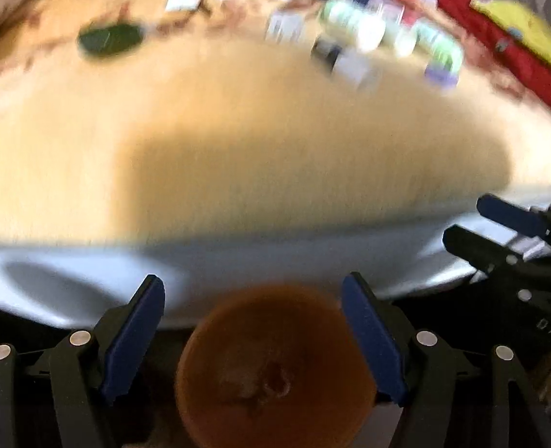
The green wrapper at (110, 38) is how far from the camera? Measure in cm.
Answer: 16.2
The yellow blanket at (253, 132) is how far from the camera? Measure in cm.
Answer: 15.7
The orange bucket at (275, 384) is how far from the camera? Measure in cm.
Answer: 48.4
Pixel (468, 56) is how far from the camera? Measure in cm.
Answer: 40.4
Pixel (237, 104) is how far from the camera? Measure in cm.
Answer: 16.2
Pixel (377, 109) is how far from the camera? Measure in cm.
Answer: 17.9
Compared with pixel (436, 61), is pixel (33, 120) farther from the camera? (Y/N)
Answer: N
